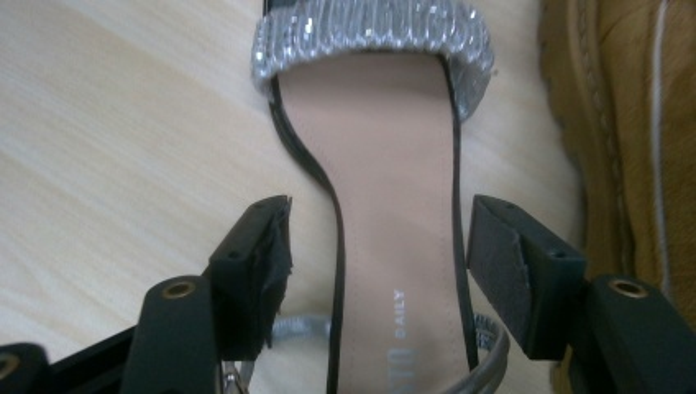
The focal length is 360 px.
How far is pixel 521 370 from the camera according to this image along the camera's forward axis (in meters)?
0.160

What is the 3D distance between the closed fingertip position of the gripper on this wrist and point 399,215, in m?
0.037

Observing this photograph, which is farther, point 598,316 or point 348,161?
point 348,161

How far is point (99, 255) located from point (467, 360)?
0.568 feet

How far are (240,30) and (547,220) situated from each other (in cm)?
17.6

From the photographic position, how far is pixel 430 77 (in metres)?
0.158

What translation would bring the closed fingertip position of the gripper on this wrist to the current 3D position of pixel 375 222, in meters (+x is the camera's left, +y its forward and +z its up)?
(-0.003, 0.034, -0.004)

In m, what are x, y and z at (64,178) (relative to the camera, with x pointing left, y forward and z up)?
(0.142, 0.179, 0.009)

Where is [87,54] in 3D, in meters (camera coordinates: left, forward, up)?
(0.135, 0.184, 0.074)

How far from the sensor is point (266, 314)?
7.9 cm

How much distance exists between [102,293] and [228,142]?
9.6cm

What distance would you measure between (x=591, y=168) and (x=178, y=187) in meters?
0.188

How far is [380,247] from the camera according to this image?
0.468ft

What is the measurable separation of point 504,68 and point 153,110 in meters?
0.175

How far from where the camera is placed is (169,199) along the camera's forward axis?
0.175m

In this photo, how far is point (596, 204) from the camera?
148mm

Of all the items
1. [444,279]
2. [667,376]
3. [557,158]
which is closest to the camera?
[667,376]

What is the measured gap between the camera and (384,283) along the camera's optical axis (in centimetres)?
13.8

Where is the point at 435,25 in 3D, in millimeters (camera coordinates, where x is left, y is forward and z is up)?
(-33, 134, 65)

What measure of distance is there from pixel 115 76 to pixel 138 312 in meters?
0.120

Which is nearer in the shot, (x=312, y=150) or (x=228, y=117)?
(x=312, y=150)

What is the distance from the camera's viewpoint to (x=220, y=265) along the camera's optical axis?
0.223 ft

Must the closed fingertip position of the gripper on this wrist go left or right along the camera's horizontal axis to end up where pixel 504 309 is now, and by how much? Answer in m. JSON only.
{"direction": "right", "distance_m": 0.028}

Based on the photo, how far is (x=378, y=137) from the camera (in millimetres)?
156

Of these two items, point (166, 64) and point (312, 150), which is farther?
point (166, 64)

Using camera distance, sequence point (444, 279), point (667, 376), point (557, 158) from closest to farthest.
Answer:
point (667, 376) → point (444, 279) → point (557, 158)

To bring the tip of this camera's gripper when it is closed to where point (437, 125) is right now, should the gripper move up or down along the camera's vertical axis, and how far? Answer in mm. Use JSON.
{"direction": "up", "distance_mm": 37}
